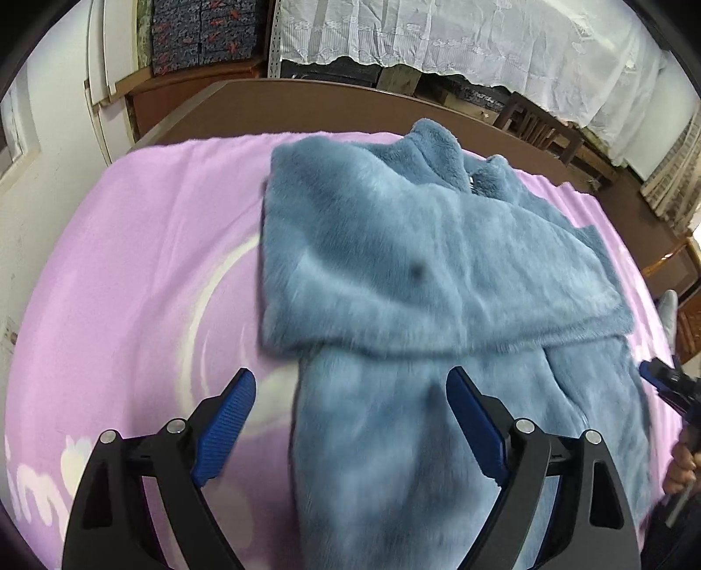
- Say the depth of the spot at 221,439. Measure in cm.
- Measured from the camera, the spot at 221,439 is 7.3cm away.
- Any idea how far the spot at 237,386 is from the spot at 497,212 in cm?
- Taking depth into account, the spot at 237,386 and the spot at 497,212 are 19.4cm apart.
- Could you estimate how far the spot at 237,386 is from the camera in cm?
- The spot at 237,386 appears at a camera distance of 9.2cm.
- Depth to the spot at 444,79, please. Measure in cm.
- The estimated depth of the spot at 444,79 from the camera is 81.6cm.
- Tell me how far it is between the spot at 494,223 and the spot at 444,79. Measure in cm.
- A string stretched from the spot at 494,223 to the spot at 444,79 would measure 113.4cm.
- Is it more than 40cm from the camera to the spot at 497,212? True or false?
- false
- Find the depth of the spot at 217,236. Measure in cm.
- The camera sees the spot at 217,236 at a depth of 15.2cm.
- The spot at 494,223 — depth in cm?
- The distance between the camera and the spot at 494,223 comes out to 16.4cm.
